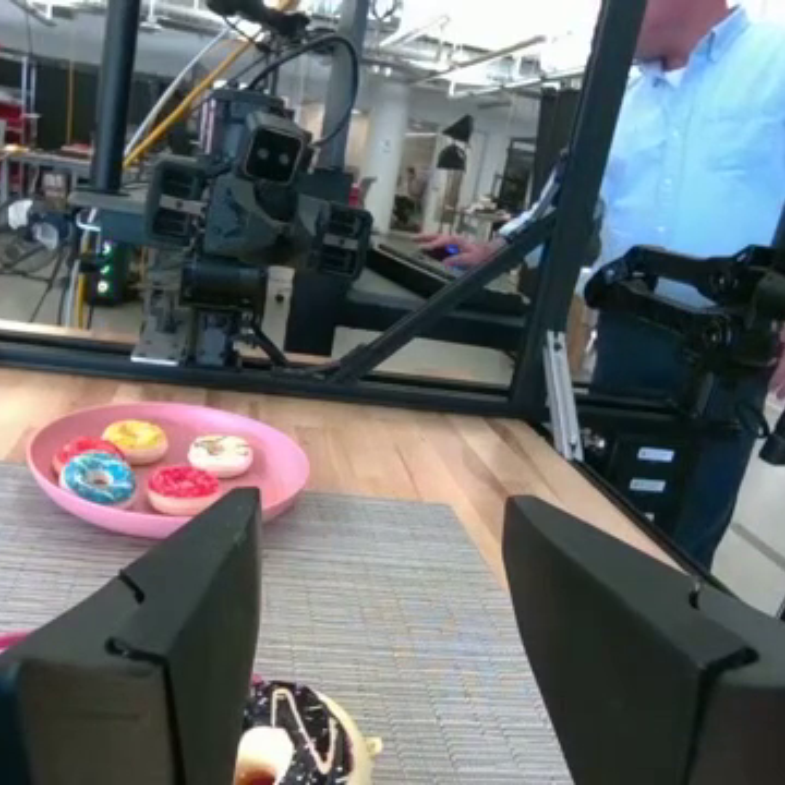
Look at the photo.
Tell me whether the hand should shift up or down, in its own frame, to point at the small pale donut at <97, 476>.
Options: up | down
down
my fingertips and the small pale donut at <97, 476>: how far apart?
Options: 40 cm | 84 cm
40 cm
